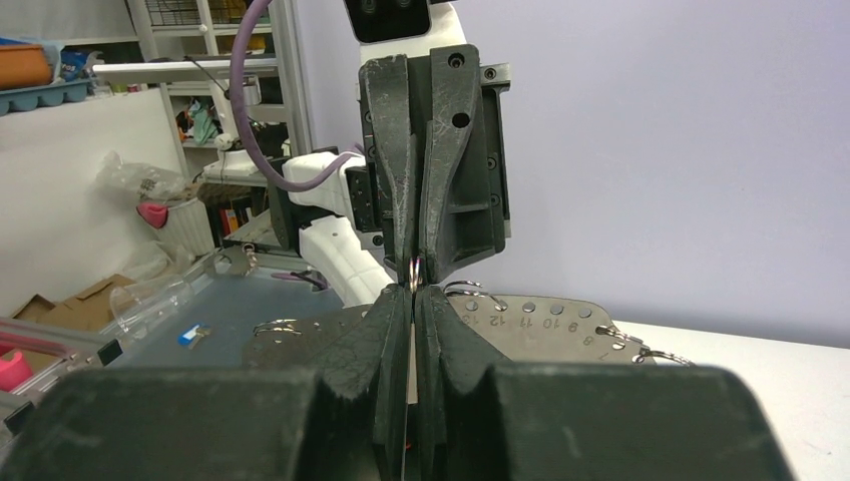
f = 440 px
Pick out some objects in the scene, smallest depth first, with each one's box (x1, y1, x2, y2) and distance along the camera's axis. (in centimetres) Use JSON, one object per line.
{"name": "blue plastic tray", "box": [0, 79, 90, 116], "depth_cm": 193.9}
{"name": "cardboard box", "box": [11, 275, 134, 374], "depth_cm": 205.4}
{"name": "clear plastic bag", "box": [96, 151, 186, 200], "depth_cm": 235.9}
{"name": "pink plastic object", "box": [136, 202, 168, 229], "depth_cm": 240.4}
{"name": "clear plastic bag", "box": [119, 242, 194, 283], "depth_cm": 247.5}

